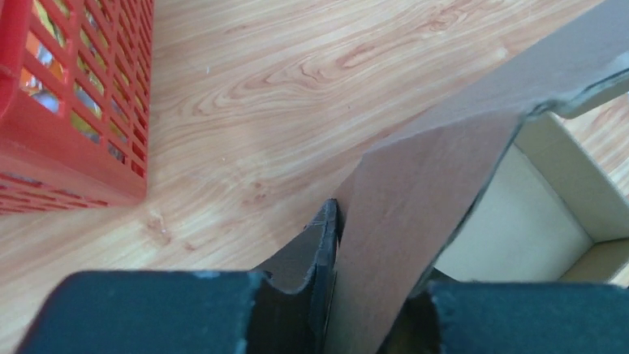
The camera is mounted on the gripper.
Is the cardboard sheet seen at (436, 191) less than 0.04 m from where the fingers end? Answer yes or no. No.
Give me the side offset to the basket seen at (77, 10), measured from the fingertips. Left: 132 mm.
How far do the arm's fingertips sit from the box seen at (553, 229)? 300 mm.
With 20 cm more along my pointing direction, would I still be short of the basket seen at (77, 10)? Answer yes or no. No.
